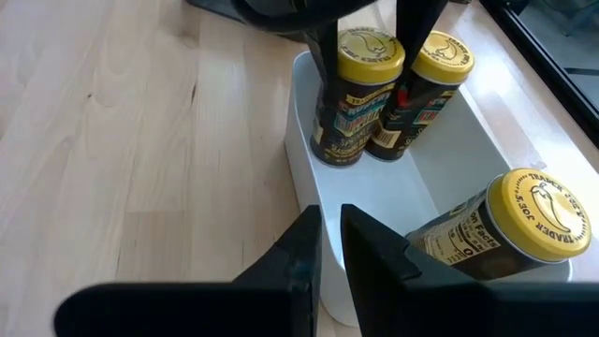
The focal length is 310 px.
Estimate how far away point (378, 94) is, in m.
0.211
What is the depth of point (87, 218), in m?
0.219
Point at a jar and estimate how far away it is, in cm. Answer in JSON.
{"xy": [371, 52], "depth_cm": 19.7}
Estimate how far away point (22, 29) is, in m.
0.302
